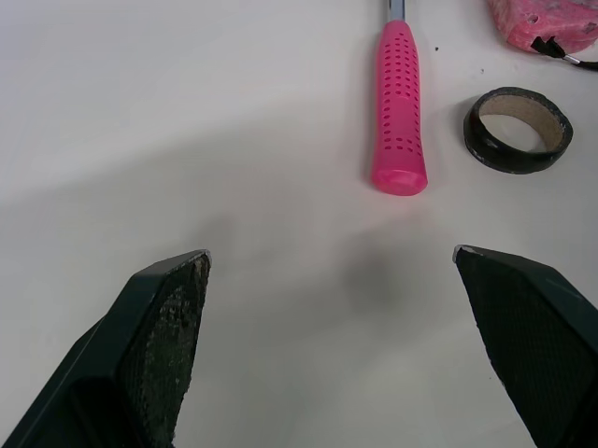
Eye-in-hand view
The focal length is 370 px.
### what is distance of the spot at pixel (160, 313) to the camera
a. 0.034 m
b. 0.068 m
b

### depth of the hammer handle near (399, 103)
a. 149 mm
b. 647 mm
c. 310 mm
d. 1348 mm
a

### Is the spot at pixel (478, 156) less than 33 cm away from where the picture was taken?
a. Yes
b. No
a

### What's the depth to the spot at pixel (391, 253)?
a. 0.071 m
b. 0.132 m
b

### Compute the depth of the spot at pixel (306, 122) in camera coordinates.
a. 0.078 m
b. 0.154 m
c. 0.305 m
b

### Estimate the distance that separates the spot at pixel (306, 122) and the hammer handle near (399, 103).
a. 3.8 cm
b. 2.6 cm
a

